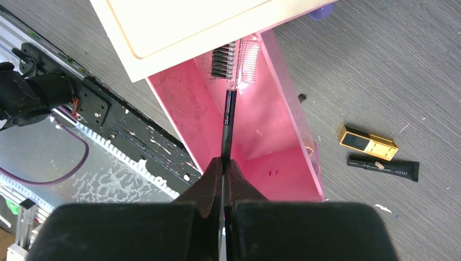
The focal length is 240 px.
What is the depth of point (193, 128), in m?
0.177
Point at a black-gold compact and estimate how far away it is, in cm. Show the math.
Pixel: (365, 142)
Endpoints: (365, 152), (370, 134)
Size in pixels = sqrt((370 - 365)**2 + (152 - 134)**2) = 19 px
Physical size ~ 2.7 cm
Depth = focal length * physical size / size in pixels = 240 * 2.7 / 19 = 34.1 cm
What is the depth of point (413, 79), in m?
0.304
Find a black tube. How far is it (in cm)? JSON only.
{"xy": [404, 168], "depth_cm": 34.5}
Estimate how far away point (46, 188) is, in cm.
65.0
